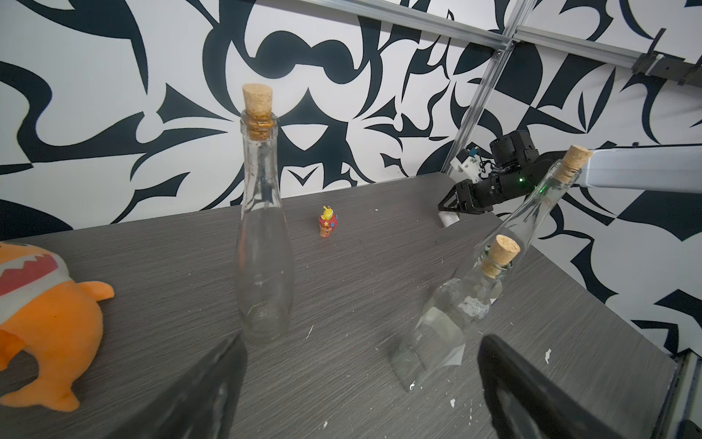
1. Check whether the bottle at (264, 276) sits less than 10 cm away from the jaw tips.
no
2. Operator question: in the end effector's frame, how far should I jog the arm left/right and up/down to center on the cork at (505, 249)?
right 13.5 cm, down 4.2 cm
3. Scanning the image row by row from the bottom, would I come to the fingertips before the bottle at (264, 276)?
yes
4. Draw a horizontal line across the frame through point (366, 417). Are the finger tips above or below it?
above
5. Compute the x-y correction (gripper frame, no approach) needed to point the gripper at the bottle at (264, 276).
left 10.7 cm, down 10.3 cm
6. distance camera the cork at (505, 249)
22.3 cm
